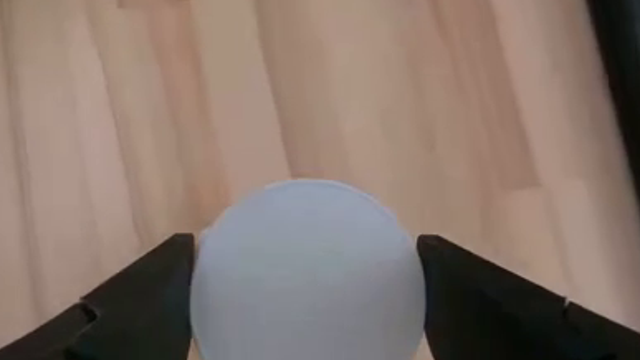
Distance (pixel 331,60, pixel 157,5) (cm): 7
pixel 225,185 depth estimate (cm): 19
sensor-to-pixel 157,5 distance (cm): 19
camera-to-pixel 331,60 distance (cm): 20
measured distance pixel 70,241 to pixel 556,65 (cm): 19
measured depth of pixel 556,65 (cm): 22
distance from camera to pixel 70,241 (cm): 17
